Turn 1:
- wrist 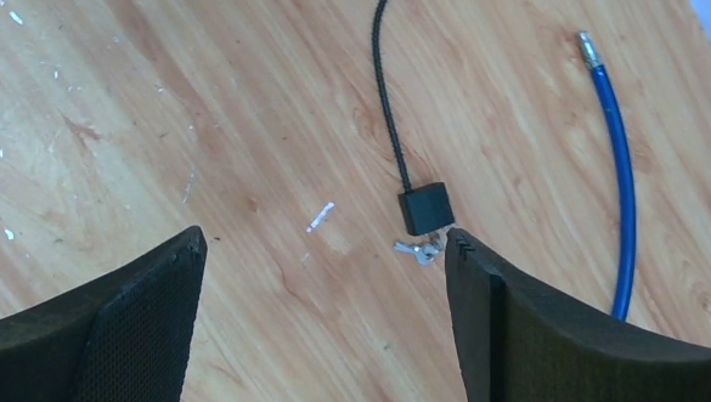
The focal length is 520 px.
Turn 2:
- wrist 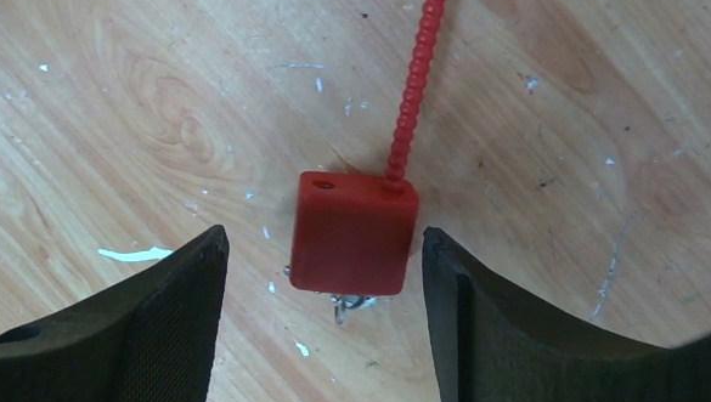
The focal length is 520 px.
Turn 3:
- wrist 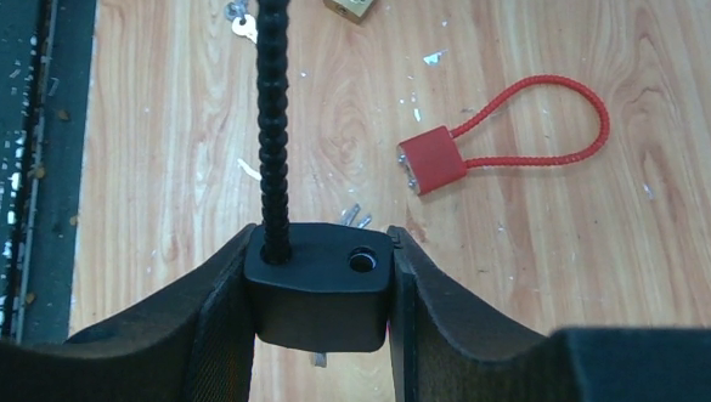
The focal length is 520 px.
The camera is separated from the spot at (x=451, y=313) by 87 mm.
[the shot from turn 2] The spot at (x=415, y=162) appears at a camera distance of 153 mm.
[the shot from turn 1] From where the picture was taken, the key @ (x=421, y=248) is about 388 mm away.
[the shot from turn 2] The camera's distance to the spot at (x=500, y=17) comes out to 132 mm.
